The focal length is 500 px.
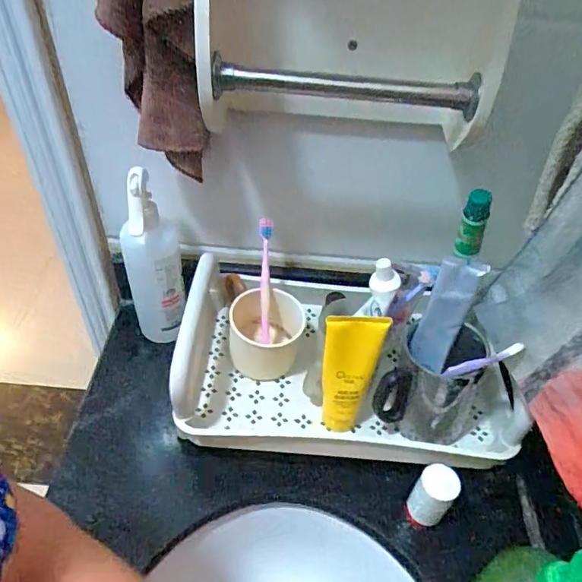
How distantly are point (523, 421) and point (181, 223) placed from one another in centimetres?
44.1

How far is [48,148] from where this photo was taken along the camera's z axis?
1.798 ft

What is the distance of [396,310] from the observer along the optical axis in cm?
55.0

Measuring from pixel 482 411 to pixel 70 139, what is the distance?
544 mm

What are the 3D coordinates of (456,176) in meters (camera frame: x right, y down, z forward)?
(0.195, -0.135, 0.595)

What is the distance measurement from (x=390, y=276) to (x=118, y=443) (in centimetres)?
36.4

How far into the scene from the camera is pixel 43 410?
1298mm

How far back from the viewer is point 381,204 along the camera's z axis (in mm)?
643

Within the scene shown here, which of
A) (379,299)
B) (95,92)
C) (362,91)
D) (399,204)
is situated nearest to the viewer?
(362,91)

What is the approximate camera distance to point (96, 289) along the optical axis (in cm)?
70.1

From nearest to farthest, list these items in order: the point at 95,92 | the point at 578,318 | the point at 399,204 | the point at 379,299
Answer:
the point at 578,318
the point at 379,299
the point at 95,92
the point at 399,204

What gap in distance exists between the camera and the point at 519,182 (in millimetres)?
617

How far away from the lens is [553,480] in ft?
1.743

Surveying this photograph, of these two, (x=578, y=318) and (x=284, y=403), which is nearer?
(x=578, y=318)

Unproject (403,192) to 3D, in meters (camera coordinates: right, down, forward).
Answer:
(0.138, -0.121, 0.620)

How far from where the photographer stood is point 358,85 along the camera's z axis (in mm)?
413

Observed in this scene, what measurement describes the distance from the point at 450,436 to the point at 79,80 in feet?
1.861

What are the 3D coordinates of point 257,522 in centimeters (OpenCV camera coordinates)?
(-3.6, 25.5, 55.6)

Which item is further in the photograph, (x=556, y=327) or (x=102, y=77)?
(x=102, y=77)

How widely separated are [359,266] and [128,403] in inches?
13.13

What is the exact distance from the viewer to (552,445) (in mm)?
401

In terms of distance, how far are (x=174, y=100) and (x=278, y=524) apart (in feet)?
1.487
